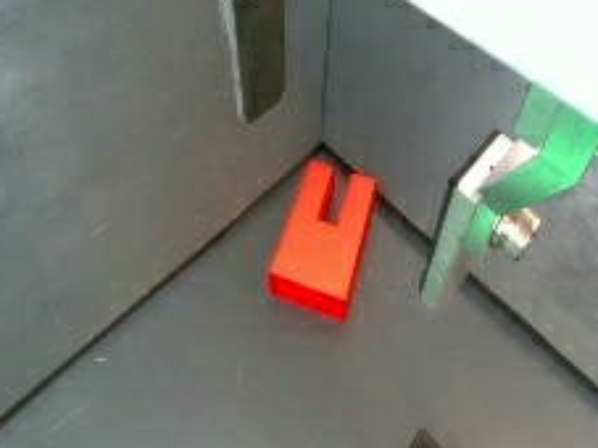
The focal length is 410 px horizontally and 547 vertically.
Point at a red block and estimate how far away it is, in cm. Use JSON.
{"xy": [314, 264], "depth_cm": 32.2}
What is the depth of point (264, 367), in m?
0.31
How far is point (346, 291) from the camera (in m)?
0.31
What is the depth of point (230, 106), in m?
0.36
